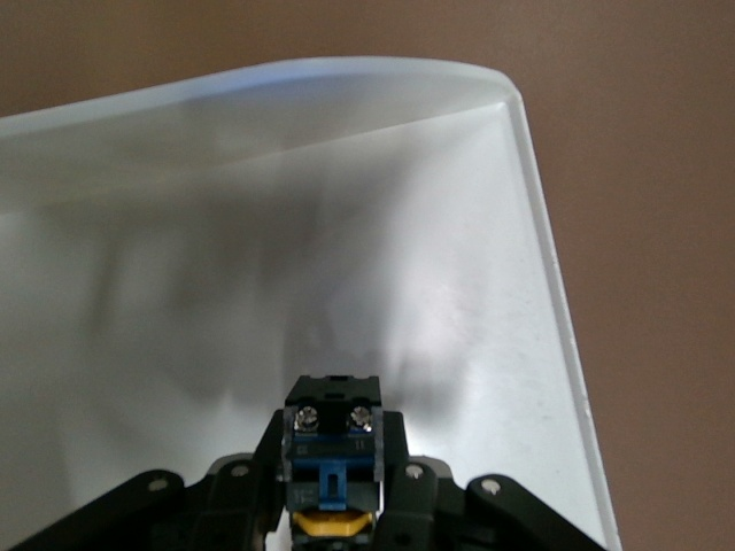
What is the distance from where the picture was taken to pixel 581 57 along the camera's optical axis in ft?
1.034

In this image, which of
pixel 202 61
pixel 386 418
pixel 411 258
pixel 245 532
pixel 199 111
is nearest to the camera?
pixel 245 532

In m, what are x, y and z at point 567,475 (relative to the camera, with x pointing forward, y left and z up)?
(0.171, -0.077, -0.077)

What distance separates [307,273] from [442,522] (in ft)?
0.317

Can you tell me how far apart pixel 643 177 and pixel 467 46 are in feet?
0.515

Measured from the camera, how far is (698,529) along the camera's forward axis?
318mm

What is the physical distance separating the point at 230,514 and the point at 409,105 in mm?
132

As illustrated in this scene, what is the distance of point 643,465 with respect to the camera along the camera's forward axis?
317 millimetres

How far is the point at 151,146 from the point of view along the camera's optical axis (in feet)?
0.445

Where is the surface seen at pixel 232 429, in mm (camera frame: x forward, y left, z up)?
(168, 52, -58)

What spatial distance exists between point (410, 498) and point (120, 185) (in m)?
0.147

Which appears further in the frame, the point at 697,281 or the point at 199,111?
the point at 697,281

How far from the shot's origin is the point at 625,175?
31.6cm

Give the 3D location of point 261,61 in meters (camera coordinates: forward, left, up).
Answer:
(0.310, 0.076, 0.152)

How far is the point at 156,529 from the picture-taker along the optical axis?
0.336 ft

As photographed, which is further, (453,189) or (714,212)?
(714,212)

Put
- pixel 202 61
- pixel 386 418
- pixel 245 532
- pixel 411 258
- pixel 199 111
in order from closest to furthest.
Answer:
pixel 245 532 → pixel 199 111 → pixel 386 418 → pixel 411 258 → pixel 202 61

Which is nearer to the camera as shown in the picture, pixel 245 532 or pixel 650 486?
pixel 245 532

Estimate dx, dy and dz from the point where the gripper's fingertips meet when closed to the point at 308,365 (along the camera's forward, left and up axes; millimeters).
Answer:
(5, 13, 26)

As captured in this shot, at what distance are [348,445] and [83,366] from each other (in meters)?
0.113

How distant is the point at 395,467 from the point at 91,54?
1.136ft

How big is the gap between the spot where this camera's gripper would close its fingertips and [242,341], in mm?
52

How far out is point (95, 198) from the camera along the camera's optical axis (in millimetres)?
166

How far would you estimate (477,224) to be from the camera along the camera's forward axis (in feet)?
0.559

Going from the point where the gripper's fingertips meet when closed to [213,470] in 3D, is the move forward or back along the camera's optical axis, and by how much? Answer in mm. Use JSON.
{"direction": "back", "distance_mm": 43}

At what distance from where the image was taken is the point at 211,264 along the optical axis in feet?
0.550

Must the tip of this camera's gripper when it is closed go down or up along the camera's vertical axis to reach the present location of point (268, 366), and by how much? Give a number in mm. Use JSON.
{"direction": "up", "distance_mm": 26}
